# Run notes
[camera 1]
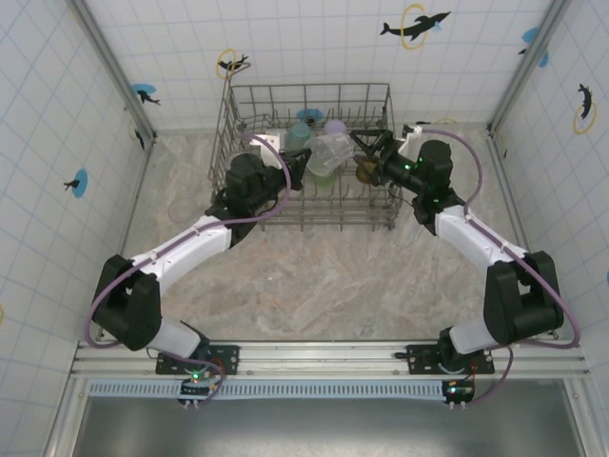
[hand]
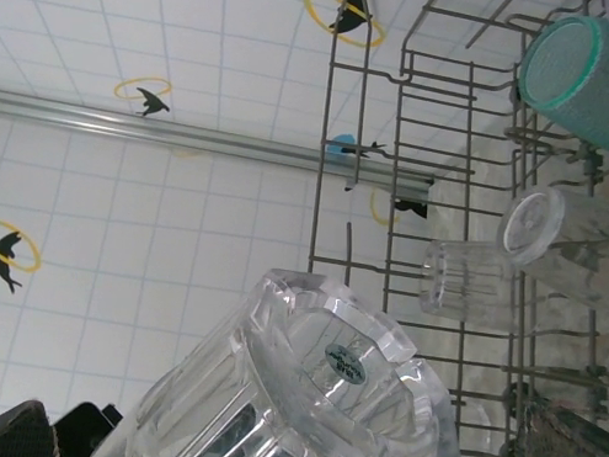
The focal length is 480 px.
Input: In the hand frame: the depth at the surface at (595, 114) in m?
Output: It's roughly 0.299 m from the lens.
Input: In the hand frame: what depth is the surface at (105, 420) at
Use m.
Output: 0.240 m, roughly.
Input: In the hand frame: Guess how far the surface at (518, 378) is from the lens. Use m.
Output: Roughly 0.473 m.
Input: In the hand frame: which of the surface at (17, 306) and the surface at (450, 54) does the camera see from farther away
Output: Farther: the surface at (17, 306)
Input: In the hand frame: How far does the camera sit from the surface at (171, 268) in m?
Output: Roughly 0.775 m from the viewpoint.
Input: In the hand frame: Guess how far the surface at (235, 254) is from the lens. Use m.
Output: The camera is 0.803 m from the surface at (235, 254).
